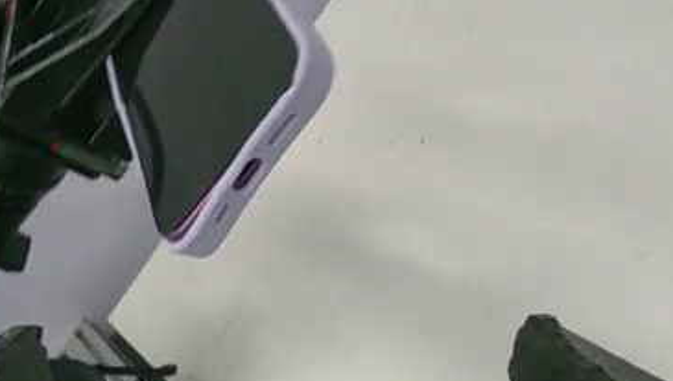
the surface at <247, 300> vs the surface at <17, 192> nearer	the surface at <17, 192>
the surface at <28, 102> depth (from camera)	31.9 centimeters
larger camera distance the surface at <321, 192> or the surface at <614, 304>	the surface at <321, 192>
